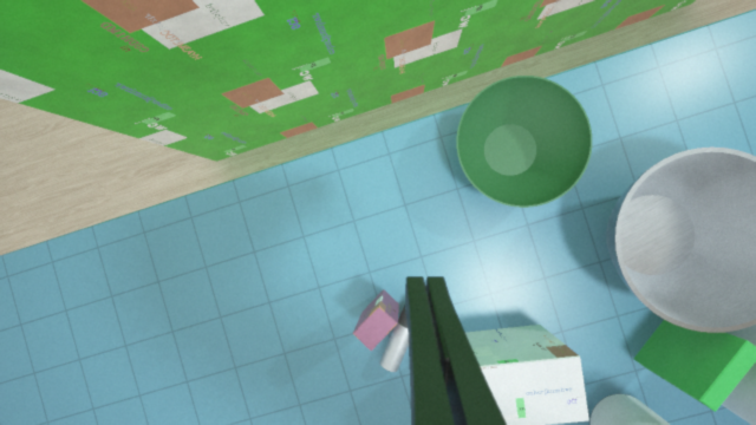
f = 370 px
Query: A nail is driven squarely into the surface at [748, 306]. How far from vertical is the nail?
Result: 73°
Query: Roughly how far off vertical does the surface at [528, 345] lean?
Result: 0°
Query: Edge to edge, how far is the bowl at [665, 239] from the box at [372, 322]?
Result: 17.0 centimetres
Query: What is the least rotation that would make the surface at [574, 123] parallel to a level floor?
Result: 59°
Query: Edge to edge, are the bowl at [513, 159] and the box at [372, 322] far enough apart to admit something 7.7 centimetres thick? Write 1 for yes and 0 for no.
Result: 1
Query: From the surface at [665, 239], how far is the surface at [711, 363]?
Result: 10.7 centimetres
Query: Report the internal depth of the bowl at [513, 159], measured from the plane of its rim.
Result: 3.8 centimetres
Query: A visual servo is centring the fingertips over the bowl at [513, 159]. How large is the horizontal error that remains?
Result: 12.7 centimetres
